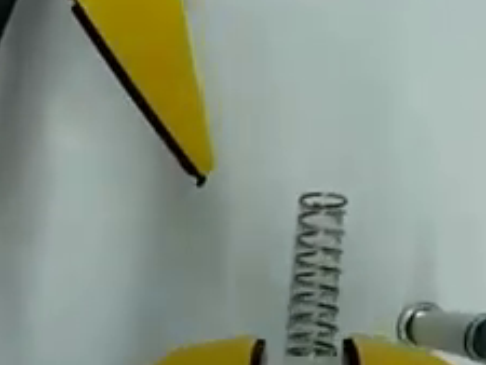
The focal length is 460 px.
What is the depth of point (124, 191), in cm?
15.4
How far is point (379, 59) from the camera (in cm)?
17.1
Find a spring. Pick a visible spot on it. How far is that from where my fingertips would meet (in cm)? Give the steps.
Where the fingertips would meet: at (299, 354), depth ~ 12.5 cm
Spring: at (309, 338), depth ~ 13.5 cm
Ahead = object depth - fingertip depth = 13.5 - 12.5 = 1.0 cm
Right of the fingertips ~ 0.3 cm
Down from the fingertips ~ -0.1 cm
Total distance = sqrt(ahead**2 + right**2 + down**2) = sqrt(1.0**2 + 0.3**2 + (-0.1)**2) = 1.0 cm
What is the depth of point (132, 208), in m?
0.152
